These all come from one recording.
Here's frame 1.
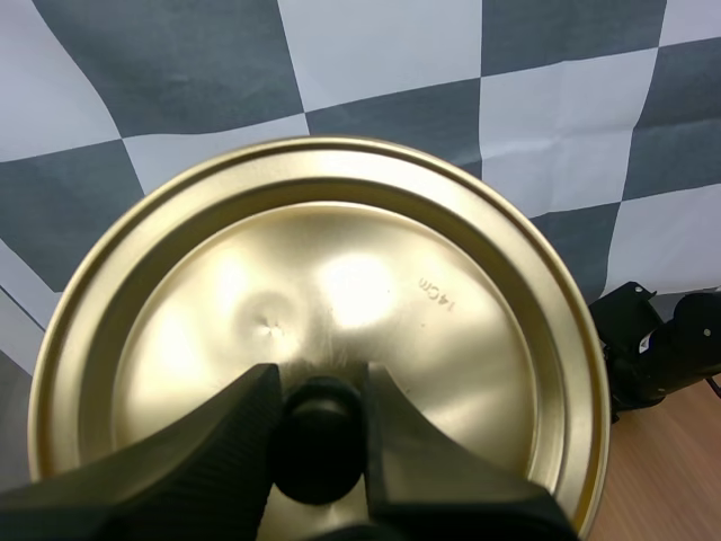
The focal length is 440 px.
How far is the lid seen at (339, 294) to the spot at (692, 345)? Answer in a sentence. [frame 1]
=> My estimate is 33 cm.
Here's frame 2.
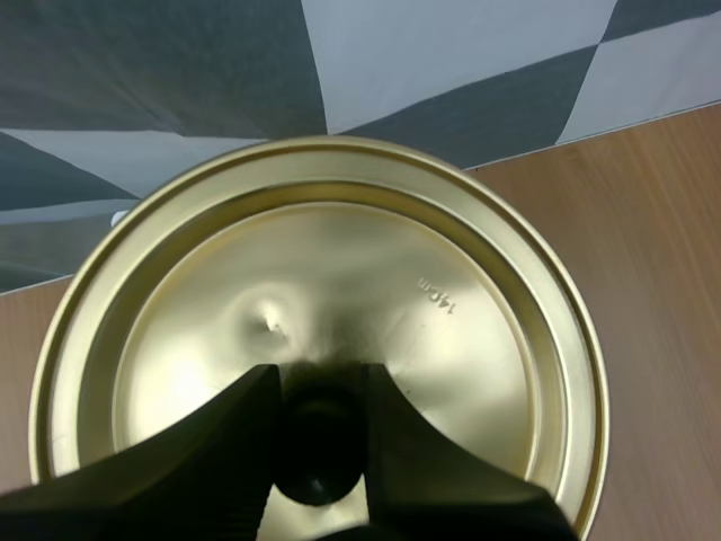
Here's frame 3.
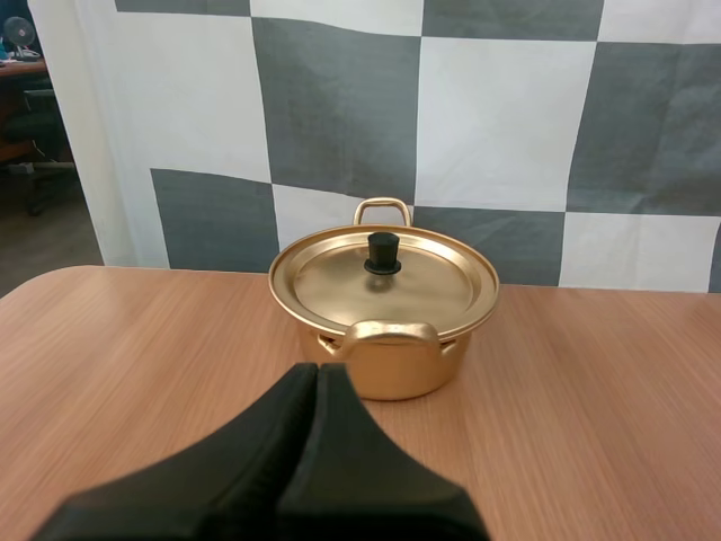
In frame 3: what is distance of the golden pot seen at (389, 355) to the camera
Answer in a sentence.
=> That's 28 cm.
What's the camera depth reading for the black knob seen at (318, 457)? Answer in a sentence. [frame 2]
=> It's about 11 cm away.
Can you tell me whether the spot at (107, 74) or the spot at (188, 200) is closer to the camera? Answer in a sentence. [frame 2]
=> It looks like the spot at (188, 200) is nearer.
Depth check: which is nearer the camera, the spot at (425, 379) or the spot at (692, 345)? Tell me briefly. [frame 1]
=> Should be the spot at (425, 379).
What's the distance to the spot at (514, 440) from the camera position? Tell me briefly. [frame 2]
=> About 14 cm from the camera.
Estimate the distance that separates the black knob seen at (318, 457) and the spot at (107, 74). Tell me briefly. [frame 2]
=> About 17 cm apart.
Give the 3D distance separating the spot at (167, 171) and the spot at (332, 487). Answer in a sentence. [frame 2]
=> That's roughly 22 cm.
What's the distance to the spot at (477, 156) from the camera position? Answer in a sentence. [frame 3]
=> The depth is 43 cm.
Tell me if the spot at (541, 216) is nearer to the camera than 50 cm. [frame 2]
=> Yes.
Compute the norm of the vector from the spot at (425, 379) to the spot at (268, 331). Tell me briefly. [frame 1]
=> Best guess: 5 cm.
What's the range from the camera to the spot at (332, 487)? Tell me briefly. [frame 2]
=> Somewhere near 11 cm.
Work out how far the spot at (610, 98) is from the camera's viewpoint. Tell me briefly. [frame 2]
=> Close to 28 cm.
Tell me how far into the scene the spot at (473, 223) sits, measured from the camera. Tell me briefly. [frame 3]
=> Roughly 45 cm from the viewpoint.
